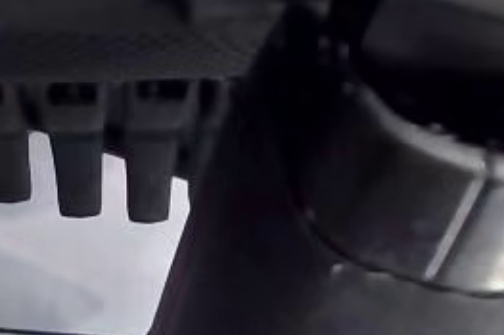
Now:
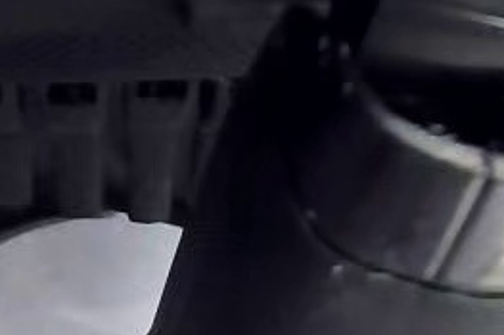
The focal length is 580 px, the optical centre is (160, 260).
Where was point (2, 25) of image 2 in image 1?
on the gripper
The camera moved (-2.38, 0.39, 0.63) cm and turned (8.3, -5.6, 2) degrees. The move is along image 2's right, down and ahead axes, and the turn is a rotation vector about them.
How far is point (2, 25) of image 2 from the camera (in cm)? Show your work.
Match in image 1: it moves with the camera, so can't triangulate
Depth ≈ 6.2 cm
